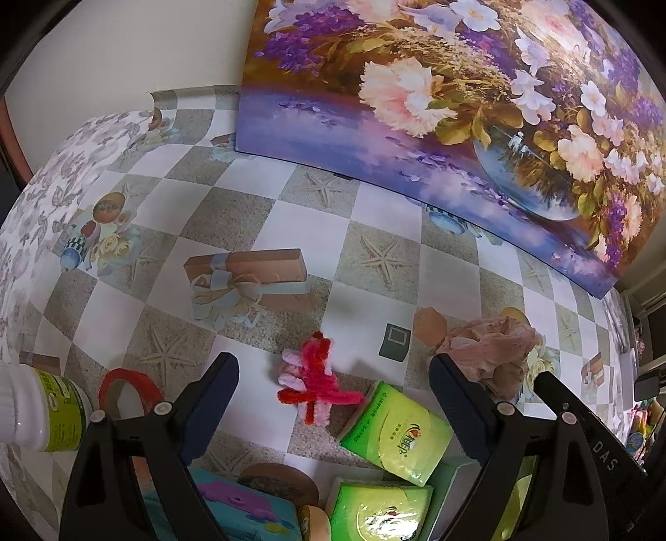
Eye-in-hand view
Input: How far is the surface at (378, 270) away from the surface at (260, 353)?
1: 212 millimetres
2: 109 millimetres
Output: 2
Input: Along the viewing direction, how far away is the surface at (487, 93)?
1: 71 millimetres
2: 294 millimetres
3: 600 millimetres
4: 144 millimetres
Output: 4
Input: For this image, determine the depth of the surface at (378, 270).
1: 120 millimetres
2: 199 millimetres
Output: 2
Input: what is distance between the surface at (287, 493) and the surface at (203, 180)
1: 273 millimetres
2: 2612 millimetres
3: 580 millimetres
4: 1230 millimetres
Output: 1
